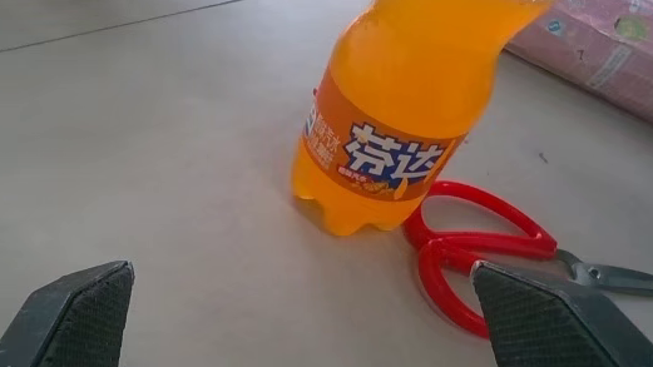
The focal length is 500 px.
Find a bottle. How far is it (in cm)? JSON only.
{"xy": [407, 93], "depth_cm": 15.9}
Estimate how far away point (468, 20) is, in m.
0.14
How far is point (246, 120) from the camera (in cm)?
24.1
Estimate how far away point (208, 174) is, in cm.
21.3
